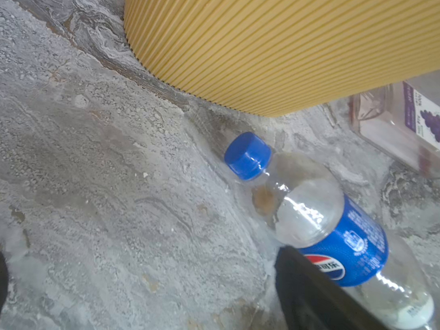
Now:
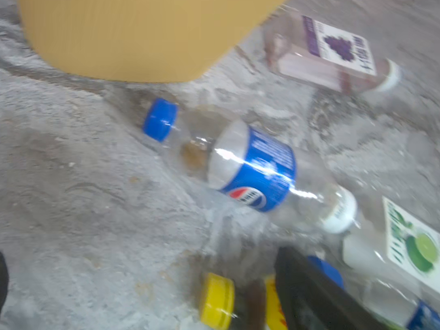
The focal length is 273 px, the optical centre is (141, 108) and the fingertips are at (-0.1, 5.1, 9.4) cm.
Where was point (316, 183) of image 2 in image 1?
[405, 275]
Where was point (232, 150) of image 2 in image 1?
[322, 213]
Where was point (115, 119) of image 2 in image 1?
[193, 138]
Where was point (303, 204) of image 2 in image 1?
[383, 291]
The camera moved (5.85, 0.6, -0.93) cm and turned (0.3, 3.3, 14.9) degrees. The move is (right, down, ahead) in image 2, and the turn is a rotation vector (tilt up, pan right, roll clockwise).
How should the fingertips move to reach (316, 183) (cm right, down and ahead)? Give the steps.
Match in image 1: (405, 275)
Lens distortion: small
With the camera's turn undone = (405, 275) rotated by (-0.3, -3.3, -14.9) degrees = (408, 200)
Parallax in x = 408 − 316 = 92 px
Pixels from centre = 408 − 141 = 267 px
Depth = (focal length × move right − pixels from centre × move ahead) ÷ parallax = (273 × 5.85 − 267 × (-0.93)) ÷ 92 = (1597.05 − (-248.31)) ÷ 92 = 1845.36 ÷ 92 = 20.1 cm
Right of the camera ≈ 12.9 cm
Down from the camera ≈ 5.1 cm
From the fingertips = (right, down, depth) − fingertips = (12.9, 5.1, 20.1) − (-0.1, 5.1, 9.4) = (13.0, 0.0, 10.7) cm
If I closed now, would that point be between the fingertips? no
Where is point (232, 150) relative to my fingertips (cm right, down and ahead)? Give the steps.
Match in image 1: (322, 213)
Lens distortion: small
With the camera's turn undone = (322, 213) rotated by (-0.3, -3.3, -14.9) degrees = (321, 164)
Parallax in x = 321 − 232 = 89 px
Pixels from centre = 321 − 141 = 180 px
Depth = (focal length × move right − pixels from centre × move ahead) ÷ parallax = (273 × 5.85 − 180 × (-0.93)) ÷ 89 = (1597.05 − (-167.4)) ÷ 89 = 1764.45 ÷ 89 = 19.8 cm
Right of the camera ≈ 6.6 cm
Down from the camera ≈ 2.9 cm
From the fingertips = (right, down, depth) − fingertips = (6.6, 2.9, 19.8) − (-0.1, 5.1, 9.4) = (6.7, -2.2, 10.4) cm
If I closed now, would that point be between the fingertips? no
